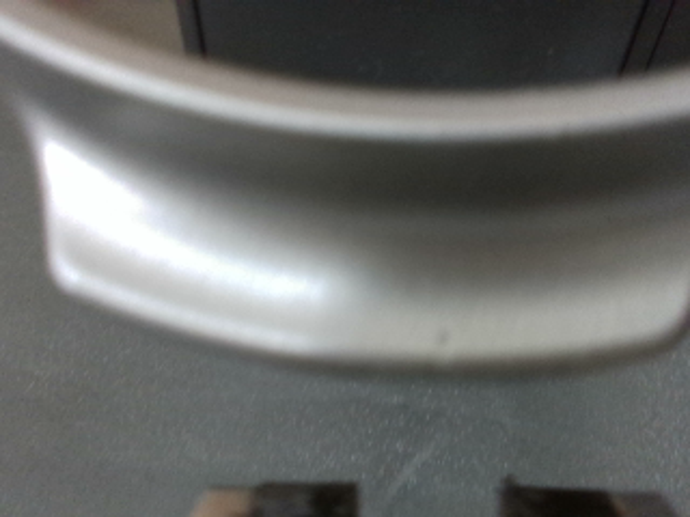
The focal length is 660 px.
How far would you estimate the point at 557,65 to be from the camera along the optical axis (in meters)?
0.17

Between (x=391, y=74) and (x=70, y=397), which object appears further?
(x=70, y=397)

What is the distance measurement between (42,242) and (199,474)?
15.4 cm

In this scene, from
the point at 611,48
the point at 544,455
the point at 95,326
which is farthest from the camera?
the point at 95,326

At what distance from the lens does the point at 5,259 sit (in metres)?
0.33

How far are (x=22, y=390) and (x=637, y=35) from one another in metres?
0.27

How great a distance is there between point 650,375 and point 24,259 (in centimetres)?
29.9

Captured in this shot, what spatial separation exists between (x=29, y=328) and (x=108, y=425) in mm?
66

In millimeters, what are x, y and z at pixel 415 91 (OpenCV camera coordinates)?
(16, -46, 181)

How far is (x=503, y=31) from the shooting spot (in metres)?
0.16

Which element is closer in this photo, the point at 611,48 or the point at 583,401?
the point at 611,48

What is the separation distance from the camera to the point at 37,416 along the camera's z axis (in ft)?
0.91

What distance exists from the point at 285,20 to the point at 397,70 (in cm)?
3.2

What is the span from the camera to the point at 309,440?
0.868 feet

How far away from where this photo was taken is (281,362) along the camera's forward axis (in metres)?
0.29

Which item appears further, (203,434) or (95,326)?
(95,326)

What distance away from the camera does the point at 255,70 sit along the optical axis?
180 mm

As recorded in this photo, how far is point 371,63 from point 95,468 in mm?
193

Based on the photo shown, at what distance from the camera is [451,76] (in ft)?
0.58

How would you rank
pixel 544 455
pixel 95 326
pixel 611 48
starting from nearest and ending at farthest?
pixel 611 48, pixel 544 455, pixel 95 326

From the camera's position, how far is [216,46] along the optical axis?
17.7 centimetres

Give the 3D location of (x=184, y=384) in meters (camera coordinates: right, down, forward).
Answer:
(-0.074, 0.055, 0.286)

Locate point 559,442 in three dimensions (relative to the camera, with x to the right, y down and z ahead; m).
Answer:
(0.083, 0.076, 0.270)
